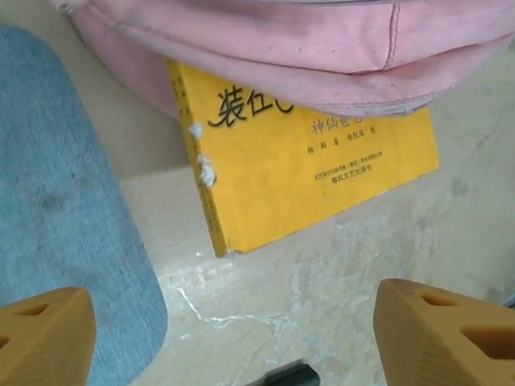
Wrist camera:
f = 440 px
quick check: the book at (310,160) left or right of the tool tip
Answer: right
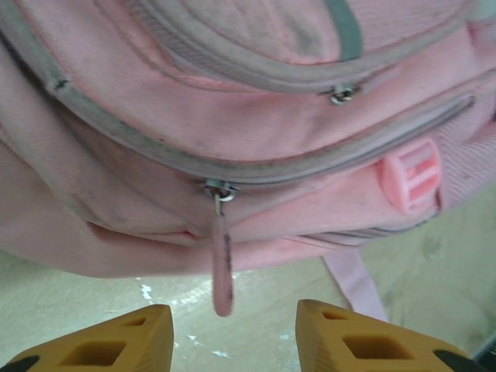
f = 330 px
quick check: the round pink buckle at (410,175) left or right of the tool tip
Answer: right
